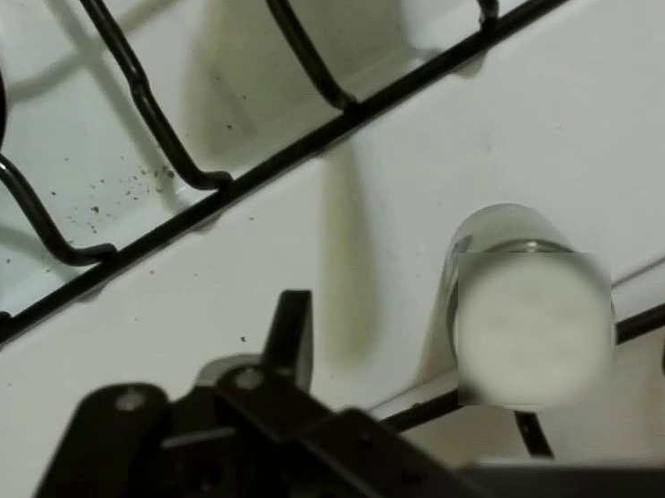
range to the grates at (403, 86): 23.8 cm.
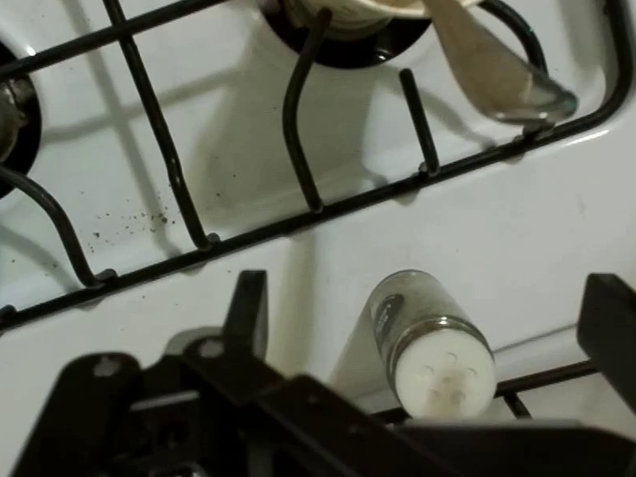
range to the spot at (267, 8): 30.0 cm.
